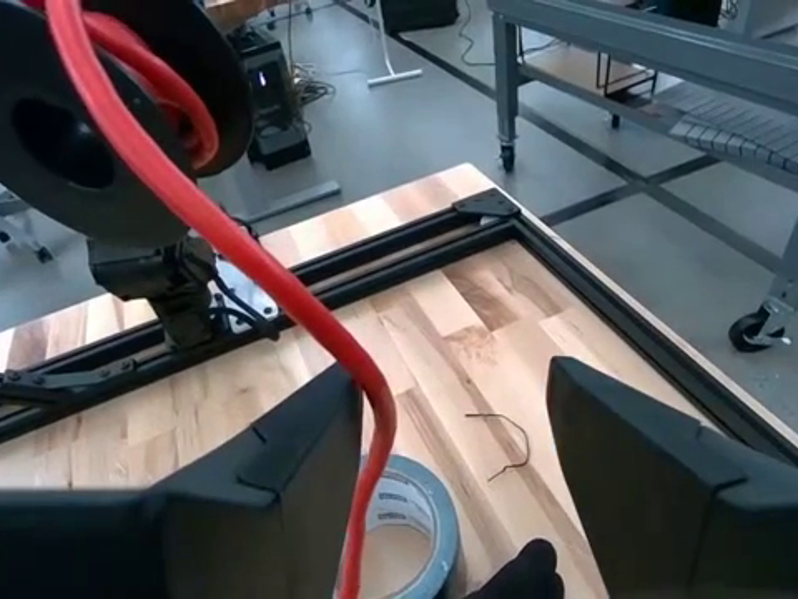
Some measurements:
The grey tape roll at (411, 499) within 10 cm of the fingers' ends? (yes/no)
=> no
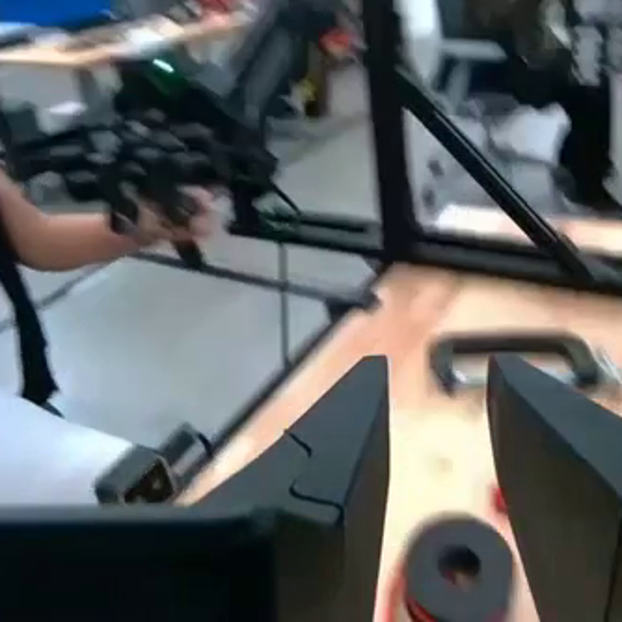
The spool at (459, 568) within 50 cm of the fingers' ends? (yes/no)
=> yes
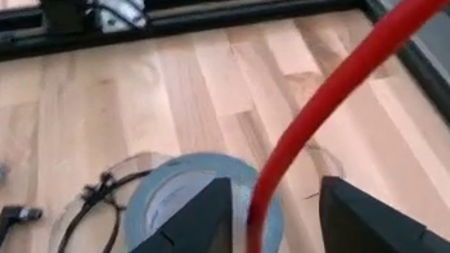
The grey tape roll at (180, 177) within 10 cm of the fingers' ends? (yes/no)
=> no
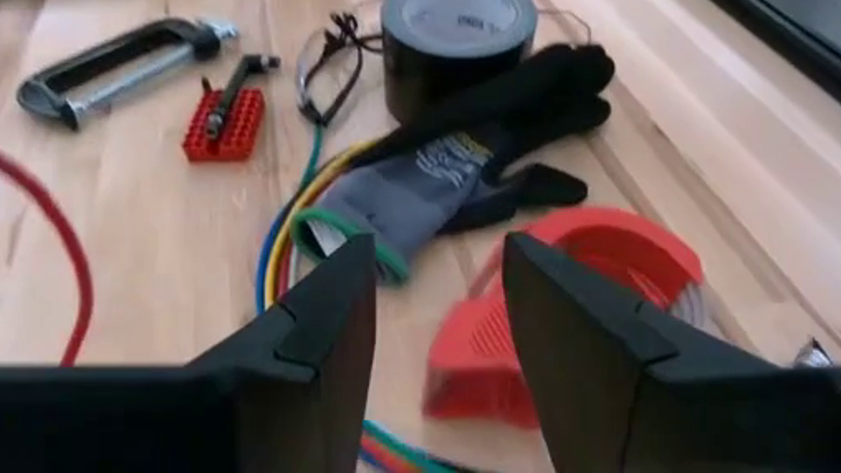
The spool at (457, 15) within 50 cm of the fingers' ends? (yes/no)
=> yes
